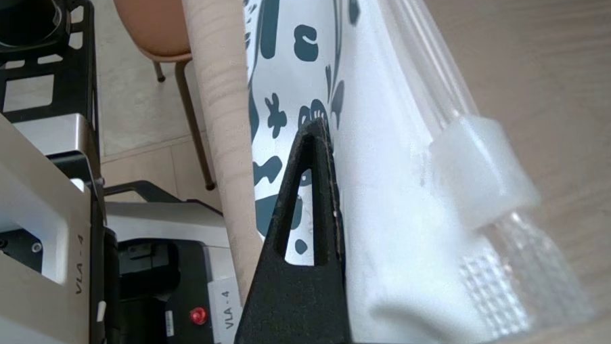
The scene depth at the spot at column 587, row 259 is 26 cm.
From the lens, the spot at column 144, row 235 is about 84 cm away.
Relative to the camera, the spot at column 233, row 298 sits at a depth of 77 cm.
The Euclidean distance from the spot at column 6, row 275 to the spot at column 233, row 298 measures 50 cm.
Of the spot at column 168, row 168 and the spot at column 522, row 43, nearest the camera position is the spot at column 522, row 43.
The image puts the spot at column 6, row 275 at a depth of 30 cm.
